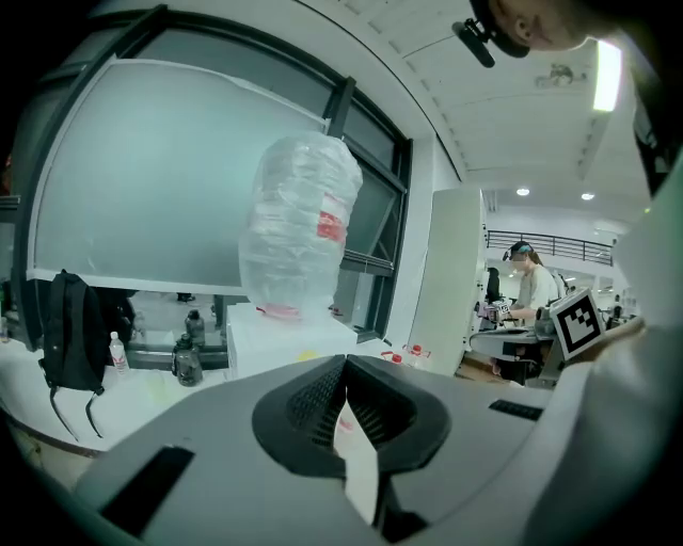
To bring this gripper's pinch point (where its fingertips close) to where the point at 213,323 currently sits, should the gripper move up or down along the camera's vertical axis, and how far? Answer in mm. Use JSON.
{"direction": "down", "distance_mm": 253}

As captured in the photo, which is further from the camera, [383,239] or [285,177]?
[383,239]

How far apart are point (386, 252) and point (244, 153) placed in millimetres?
1360

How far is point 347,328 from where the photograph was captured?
0.434 metres

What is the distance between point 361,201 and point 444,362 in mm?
1494

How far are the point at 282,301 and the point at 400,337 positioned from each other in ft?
4.418

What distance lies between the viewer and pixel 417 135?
137.1cm

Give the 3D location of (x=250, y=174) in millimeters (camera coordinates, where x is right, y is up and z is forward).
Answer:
(-489, 524, 699)

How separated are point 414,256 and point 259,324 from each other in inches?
53.22

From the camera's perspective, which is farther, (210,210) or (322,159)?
(210,210)

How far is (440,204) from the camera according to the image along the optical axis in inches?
48.55

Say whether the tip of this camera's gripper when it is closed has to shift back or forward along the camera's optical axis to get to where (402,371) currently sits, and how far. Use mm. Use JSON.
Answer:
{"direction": "back", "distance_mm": 29}

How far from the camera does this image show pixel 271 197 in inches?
11.81

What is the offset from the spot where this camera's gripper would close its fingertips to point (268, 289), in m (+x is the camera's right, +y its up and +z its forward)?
(-0.160, 0.022, 0.199)

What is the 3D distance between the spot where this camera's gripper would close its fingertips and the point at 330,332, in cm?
29.7

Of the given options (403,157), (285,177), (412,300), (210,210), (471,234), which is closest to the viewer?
(285,177)

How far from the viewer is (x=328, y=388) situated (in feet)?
0.273

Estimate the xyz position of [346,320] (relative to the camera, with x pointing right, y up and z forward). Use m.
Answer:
(0.031, -0.529, 1.797)

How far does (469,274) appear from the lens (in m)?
1.038

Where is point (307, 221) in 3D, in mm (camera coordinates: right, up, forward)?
(-73, 108, 316)

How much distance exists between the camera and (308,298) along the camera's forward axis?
0.342 m

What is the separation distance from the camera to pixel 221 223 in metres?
0.666

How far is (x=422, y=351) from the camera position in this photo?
3.758 feet

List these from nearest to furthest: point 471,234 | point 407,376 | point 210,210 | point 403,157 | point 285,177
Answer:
point 407,376 < point 285,177 < point 210,210 < point 471,234 < point 403,157

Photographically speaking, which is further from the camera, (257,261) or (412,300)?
(412,300)

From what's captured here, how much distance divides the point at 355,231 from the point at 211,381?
136.3 centimetres

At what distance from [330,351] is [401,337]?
47.93 inches
